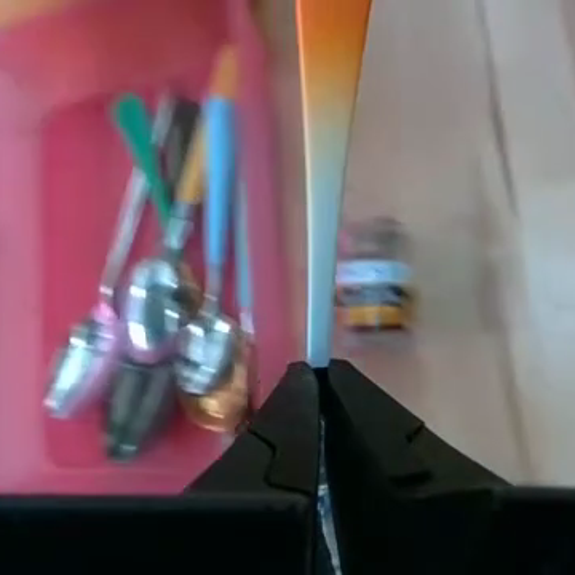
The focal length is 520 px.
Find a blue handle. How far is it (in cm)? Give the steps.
Location: (219, 111)
Edges: (220, 98), (220, 265)
Size in pixels = 265 - 98 = 167 px
True size: about 8.8 cm
Depth = focal length * true size / size in pixels = 520 * 8.8 / 167 = 27.4 cm
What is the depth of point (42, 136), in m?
0.343
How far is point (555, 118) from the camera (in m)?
0.235
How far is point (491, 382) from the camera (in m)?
0.232
